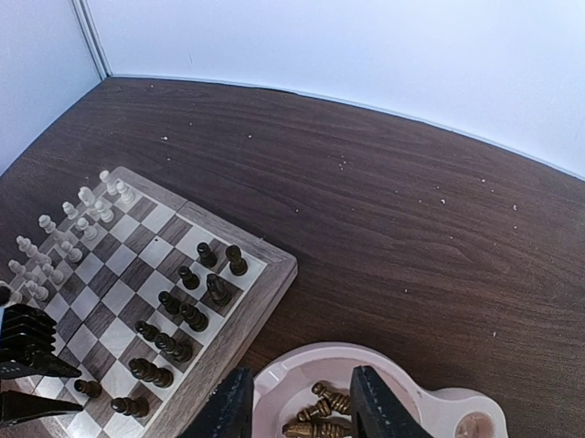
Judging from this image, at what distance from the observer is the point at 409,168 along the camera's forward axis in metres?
0.393

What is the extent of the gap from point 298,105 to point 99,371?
0.459 metres

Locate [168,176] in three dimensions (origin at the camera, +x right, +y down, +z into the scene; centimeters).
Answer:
(-17.4, -5.4, 39.6)

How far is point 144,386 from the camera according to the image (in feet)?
0.697

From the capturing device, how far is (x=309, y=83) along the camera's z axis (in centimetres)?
51.4

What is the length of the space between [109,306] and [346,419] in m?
0.240

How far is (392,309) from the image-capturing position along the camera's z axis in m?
0.278

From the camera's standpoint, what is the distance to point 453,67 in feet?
1.285

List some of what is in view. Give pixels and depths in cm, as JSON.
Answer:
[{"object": "pink bowl", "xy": [291, 372], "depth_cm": 20.7}]

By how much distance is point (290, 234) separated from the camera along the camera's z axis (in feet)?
1.092

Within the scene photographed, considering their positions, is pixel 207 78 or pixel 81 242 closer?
pixel 81 242

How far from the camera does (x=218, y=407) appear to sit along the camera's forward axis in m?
0.067

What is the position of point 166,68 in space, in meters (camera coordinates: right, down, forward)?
(-0.290, -0.330, 0.598)

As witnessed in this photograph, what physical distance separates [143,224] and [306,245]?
0.181m

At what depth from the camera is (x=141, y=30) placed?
1.753 feet

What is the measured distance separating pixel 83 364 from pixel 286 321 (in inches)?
7.92

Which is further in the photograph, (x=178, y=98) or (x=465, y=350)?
(x=178, y=98)

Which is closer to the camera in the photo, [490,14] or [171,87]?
[490,14]
